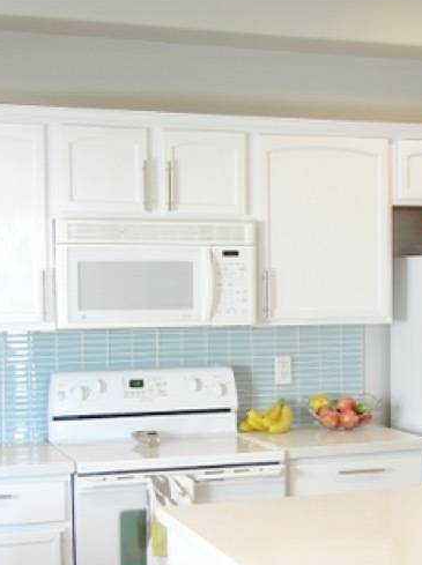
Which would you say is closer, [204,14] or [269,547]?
[269,547]

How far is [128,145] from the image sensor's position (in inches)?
170

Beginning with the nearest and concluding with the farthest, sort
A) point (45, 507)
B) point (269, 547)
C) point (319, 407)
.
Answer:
point (269, 547) < point (45, 507) < point (319, 407)

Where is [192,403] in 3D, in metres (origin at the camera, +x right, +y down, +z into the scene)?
(-0.07, 0.47, 4.63)

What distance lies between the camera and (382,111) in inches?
197

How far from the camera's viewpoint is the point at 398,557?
8.12 ft

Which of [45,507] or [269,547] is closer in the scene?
[269,547]

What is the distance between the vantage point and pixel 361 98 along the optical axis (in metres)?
4.97

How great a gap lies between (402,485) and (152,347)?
1.11 meters

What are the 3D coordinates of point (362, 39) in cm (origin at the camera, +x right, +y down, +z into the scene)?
(59, -93, 463)

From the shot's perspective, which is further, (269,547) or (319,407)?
(319,407)

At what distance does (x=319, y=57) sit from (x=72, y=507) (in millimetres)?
2114

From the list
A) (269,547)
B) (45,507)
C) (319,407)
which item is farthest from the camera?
(319,407)

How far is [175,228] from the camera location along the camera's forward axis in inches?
173

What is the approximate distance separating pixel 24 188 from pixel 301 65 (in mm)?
1330

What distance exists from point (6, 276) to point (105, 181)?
48cm

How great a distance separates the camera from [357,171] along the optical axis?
4.61m

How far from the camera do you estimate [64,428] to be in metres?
4.46

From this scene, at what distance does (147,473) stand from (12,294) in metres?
0.80

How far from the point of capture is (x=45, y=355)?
457 centimetres

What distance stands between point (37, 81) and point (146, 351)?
110cm

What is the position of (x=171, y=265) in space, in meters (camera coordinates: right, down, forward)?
(-0.14, -0.06, 4.40)

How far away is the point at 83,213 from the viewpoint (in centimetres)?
428
